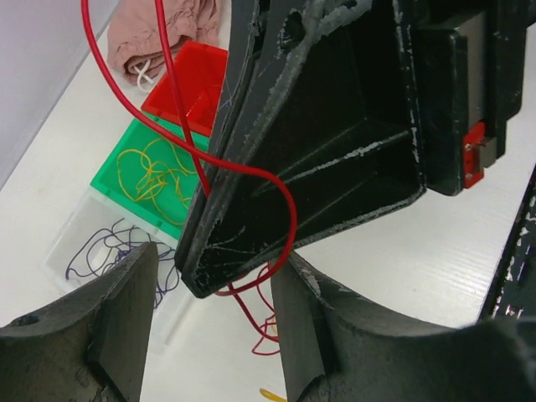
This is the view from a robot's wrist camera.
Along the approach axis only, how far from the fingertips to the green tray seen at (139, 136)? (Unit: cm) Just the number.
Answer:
29.2
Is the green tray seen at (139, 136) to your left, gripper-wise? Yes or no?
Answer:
yes
